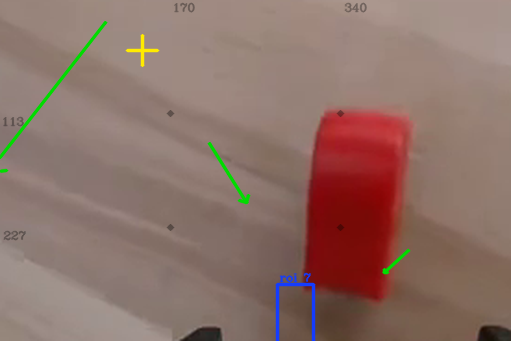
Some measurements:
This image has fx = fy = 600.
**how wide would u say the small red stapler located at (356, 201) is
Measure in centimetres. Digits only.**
1.8

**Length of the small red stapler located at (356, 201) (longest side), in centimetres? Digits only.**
3.8

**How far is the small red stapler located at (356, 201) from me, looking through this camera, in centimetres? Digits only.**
11.9

